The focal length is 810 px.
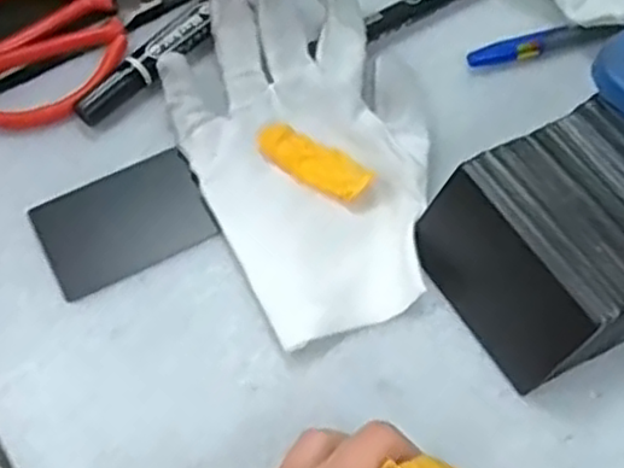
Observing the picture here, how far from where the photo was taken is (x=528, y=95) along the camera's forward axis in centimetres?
40.7

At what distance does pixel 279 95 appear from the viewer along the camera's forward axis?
0.39 m

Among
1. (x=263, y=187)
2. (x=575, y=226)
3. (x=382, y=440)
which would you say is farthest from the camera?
(x=263, y=187)

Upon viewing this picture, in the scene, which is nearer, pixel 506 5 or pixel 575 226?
pixel 575 226

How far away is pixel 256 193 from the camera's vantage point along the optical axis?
1.211ft

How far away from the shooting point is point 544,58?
414mm

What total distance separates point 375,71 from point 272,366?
0.16m

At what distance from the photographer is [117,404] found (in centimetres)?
33.2

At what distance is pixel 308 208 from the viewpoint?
366 millimetres

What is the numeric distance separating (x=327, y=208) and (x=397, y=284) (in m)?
0.05

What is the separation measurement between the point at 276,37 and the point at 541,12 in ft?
0.47

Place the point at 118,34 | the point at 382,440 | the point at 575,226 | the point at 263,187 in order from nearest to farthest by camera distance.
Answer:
the point at 382,440, the point at 575,226, the point at 263,187, the point at 118,34

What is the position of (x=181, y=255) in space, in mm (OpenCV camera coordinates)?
(-58, 9, 362)

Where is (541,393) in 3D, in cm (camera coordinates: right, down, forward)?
(9.4, 6.6, 33.6)

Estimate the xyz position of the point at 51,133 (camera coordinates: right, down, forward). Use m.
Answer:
(-0.126, -0.049, 0.389)

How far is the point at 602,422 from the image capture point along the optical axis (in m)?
0.33

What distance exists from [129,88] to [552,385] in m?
0.24

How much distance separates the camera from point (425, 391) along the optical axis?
0.34 m

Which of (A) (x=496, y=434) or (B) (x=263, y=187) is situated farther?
(B) (x=263, y=187)

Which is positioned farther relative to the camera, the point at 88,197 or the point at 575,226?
the point at 88,197

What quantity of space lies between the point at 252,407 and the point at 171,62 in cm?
17.2

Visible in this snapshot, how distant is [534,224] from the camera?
0.32m

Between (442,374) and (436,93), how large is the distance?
145mm
